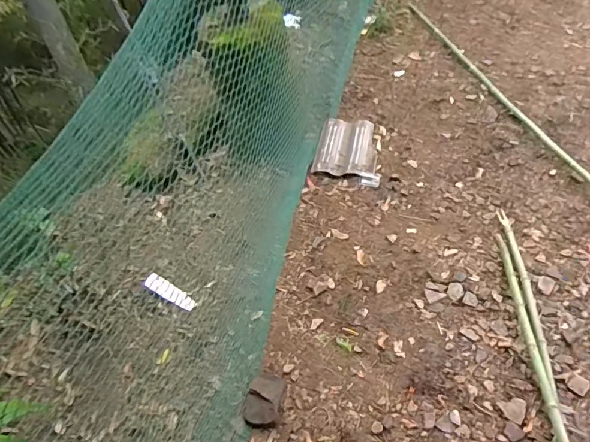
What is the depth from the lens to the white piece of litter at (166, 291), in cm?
173.2
